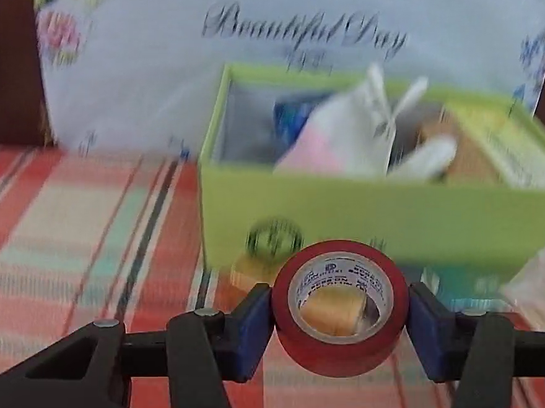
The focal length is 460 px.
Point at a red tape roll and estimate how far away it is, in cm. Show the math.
Location: (327, 263)
Edge pixels: (339, 240), (339, 376)
Apparent span = 376 - 240 = 136 px
Real span ≈ 4.3 cm
Depth = focal length · real span / apparent span = 460 · 4.3 / 136 = 14.5 cm
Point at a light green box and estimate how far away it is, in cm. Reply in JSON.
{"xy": [258, 207], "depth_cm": 26.9}
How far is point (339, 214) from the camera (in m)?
0.277
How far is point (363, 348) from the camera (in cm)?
12.4
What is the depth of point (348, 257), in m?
0.143
